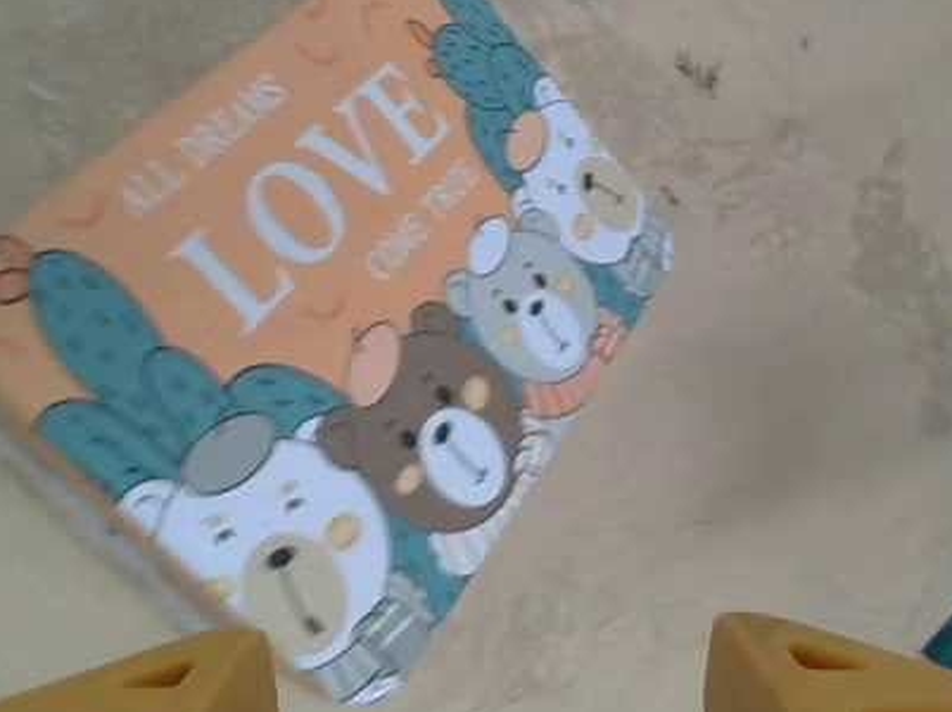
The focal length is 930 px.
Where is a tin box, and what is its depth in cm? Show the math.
Position in the image: (319, 293)
Endpoints: (140, 126), (518, 504)
Span in the image = sqrt((518 - 140)^2 + (504 - 126)^2) = 535 px
Real span: about 12.7 cm
Distance from the camera = focal length * real span / span in the image = 930 * 12.7 / 535 = 22.1 cm
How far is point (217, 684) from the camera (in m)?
0.078
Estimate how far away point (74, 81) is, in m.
0.271
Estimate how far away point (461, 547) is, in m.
0.224
